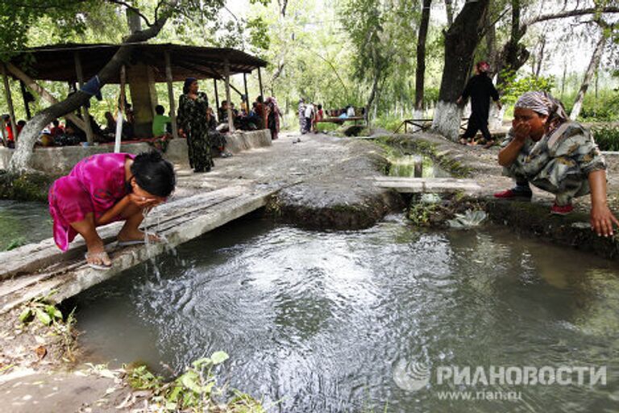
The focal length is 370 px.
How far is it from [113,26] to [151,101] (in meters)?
5.25

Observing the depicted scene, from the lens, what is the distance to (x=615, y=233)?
10.9 ft

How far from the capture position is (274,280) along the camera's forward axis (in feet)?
11.6

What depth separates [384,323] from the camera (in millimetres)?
2752

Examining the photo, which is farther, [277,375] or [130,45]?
[130,45]

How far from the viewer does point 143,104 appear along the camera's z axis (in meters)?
10.8

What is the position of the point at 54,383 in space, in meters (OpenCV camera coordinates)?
(-1.25, 0.87, 1.83)

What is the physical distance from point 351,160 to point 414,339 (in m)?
5.62

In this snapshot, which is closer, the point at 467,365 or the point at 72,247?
the point at 467,365

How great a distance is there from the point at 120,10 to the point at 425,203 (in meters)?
14.8

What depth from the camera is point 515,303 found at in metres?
2.90

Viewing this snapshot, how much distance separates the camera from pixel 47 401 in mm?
1674

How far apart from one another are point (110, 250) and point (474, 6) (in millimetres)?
10177

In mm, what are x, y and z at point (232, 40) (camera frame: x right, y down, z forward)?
(-2563, -5515, 12406)

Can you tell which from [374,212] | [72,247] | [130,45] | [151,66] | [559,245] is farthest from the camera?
[151,66]

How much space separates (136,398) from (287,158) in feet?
26.6

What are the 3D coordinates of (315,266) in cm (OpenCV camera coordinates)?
(6, 61, 376)

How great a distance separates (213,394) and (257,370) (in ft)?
1.42

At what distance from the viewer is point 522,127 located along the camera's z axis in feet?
11.0

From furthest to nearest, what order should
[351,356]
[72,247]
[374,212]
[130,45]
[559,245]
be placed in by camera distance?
[130,45]
[374,212]
[559,245]
[72,247]
[351,356]

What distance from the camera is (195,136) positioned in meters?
7.53

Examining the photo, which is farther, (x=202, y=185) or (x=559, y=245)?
(x=202, y=185)

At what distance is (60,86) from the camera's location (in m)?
21.4
